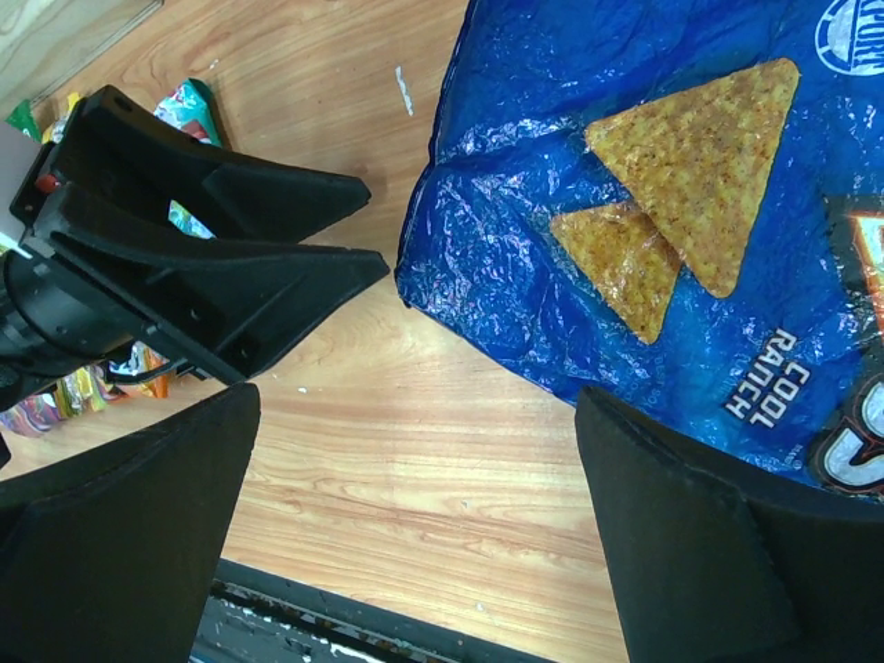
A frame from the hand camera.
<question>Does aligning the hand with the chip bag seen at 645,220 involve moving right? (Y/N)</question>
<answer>Y</answer>
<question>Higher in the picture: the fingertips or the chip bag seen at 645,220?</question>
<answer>the chip bag seen at 645,220</answer>
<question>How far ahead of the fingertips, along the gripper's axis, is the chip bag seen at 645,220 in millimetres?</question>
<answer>73</answer>
